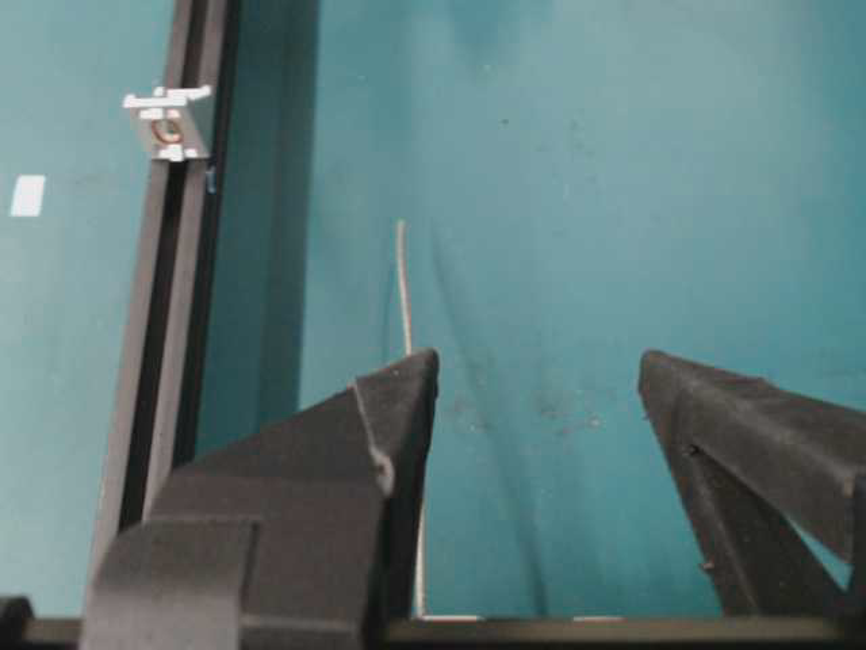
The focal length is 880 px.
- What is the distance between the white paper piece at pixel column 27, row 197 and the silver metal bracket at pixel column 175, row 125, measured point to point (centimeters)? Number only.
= 9.1
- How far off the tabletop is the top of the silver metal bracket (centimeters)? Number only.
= 6.4
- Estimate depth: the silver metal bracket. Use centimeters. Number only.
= 27.4
